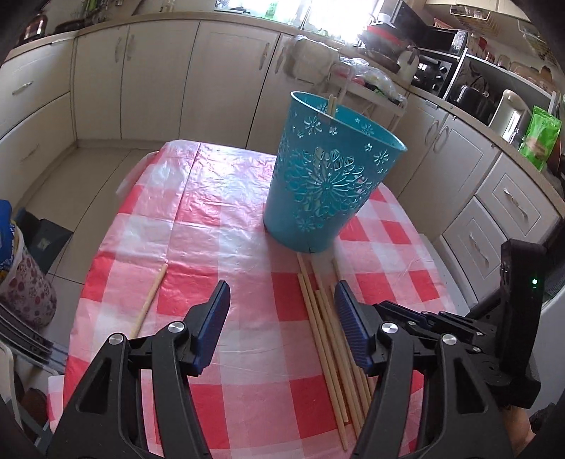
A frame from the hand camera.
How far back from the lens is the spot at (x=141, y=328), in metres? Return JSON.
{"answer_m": 0.138}

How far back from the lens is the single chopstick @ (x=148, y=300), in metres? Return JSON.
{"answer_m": 0.157}

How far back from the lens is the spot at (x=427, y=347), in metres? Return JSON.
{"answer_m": 0.067}

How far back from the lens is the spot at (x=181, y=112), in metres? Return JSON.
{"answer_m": 0.887}

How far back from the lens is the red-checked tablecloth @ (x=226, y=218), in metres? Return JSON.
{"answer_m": 0.257}

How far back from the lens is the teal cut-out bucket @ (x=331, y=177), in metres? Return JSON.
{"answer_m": 0.179}

